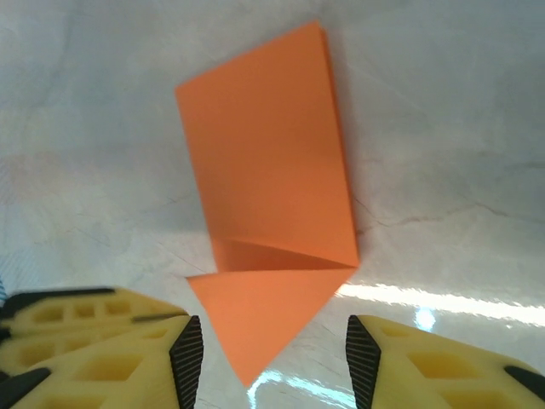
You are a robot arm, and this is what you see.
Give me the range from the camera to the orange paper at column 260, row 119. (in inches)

Around 6.3 in

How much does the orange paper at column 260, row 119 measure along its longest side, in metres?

Around 0.153 m

